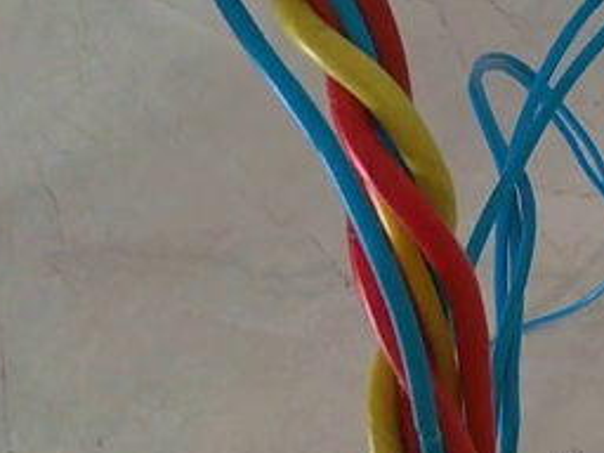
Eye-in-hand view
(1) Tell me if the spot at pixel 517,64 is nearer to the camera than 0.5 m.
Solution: Yes.
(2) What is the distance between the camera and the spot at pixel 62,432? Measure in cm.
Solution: Maybe 32.1 cm.
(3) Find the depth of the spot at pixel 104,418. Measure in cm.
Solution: Maybe 31.5 cm.
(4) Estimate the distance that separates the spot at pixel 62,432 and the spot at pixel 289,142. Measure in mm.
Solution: Around 125 mm, point to point.
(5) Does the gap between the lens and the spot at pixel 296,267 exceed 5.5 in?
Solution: Yes.
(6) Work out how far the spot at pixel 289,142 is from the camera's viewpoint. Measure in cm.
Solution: Depth: 32.7 cm.
